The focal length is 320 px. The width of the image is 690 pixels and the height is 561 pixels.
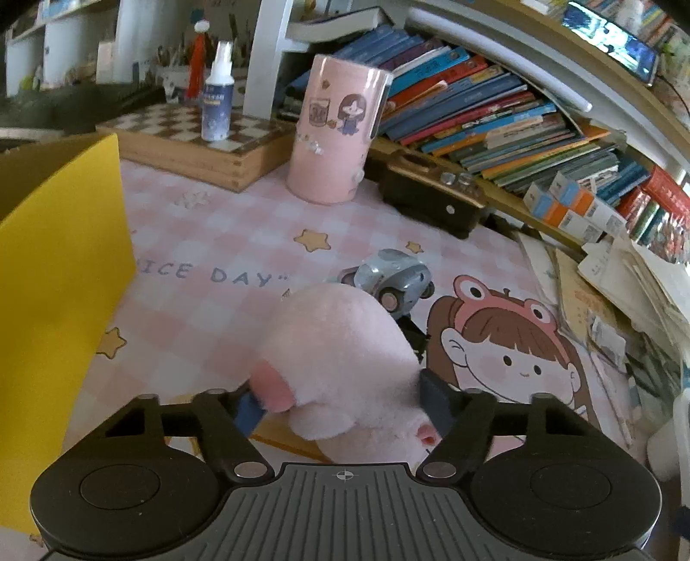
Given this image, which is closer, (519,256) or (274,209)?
(274,209)

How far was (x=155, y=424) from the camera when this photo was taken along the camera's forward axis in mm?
71

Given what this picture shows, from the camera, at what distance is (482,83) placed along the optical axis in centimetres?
37.1

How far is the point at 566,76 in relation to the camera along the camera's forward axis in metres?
0.37

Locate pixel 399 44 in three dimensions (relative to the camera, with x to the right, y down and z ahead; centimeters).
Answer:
(7.8, -37.6, 36.5)

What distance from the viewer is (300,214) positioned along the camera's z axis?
32.7 cm

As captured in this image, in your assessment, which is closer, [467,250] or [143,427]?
[143,427]

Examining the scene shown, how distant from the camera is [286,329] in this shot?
4.81 inches

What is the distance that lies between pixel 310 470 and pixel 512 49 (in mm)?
634

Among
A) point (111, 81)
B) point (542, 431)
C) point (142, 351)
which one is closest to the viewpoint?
point (542, 431)

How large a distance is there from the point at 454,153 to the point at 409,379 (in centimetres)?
45.8

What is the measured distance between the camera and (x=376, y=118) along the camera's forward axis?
0.963ft

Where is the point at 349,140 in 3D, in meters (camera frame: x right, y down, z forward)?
(0.003, -0.159, 0.300)

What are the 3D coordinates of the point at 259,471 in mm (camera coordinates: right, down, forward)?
(-18, 37, 59)

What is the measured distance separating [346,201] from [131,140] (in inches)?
11.88

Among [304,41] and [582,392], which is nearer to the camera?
[582,392]

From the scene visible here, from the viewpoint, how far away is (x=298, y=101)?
42.3 cm

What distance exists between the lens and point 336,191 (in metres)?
0.34

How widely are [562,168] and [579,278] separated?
7.21 inches

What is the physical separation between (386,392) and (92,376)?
0.18 metres

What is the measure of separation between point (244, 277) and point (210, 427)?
185 mm

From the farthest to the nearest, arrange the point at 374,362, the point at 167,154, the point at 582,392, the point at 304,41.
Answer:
the point at 304,41 → the point at 167,154 → the point at 582,392 → the point at 374,362

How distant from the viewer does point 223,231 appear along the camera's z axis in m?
0.28
